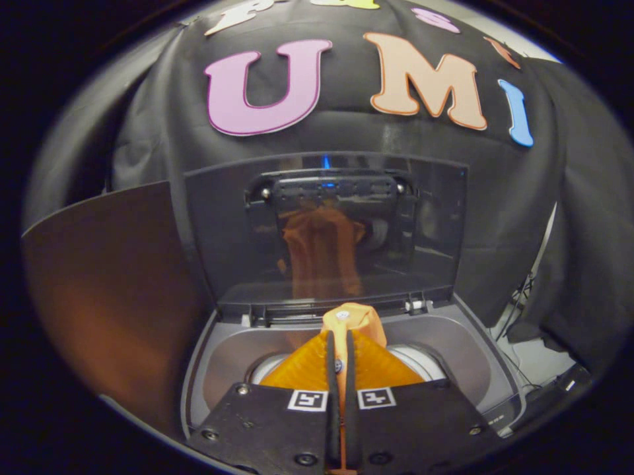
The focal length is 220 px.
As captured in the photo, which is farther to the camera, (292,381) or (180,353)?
(180,353)

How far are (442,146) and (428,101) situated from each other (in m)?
0.124

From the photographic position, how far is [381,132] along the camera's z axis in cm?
37.7

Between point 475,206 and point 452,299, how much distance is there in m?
0.336

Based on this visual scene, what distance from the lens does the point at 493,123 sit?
1.084 ft

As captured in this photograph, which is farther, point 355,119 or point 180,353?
point 355,119

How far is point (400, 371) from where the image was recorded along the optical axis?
0.080m

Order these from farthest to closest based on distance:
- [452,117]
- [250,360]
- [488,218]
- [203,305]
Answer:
1. [488,218]
2. [452,117]
3. [203,305]
4. [250,360]

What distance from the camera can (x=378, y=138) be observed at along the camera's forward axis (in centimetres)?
38.4

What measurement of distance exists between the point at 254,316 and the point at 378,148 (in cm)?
41.2

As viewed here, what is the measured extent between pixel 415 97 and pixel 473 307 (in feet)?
2.501

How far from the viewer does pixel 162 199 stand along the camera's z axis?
20.0 cm

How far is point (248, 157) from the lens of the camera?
415 millimetres

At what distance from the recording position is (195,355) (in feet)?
0.641

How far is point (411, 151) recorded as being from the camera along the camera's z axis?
390 millimetres

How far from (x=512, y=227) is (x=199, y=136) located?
89.0 cm

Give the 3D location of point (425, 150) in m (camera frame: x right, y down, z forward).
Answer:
(0.226, -0.219, 0.386)

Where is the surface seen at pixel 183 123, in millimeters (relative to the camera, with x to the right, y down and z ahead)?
(-336, -319, 372)

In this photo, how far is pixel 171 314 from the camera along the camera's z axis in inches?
8.06

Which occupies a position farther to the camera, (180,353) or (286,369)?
(180,353)

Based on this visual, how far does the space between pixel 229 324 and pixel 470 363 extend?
31.7cm

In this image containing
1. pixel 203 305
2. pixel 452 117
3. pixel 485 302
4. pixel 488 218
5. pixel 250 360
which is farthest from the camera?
pixel 485 302

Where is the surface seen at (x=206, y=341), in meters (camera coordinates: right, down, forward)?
(-0.151, 0.152, 0.226)
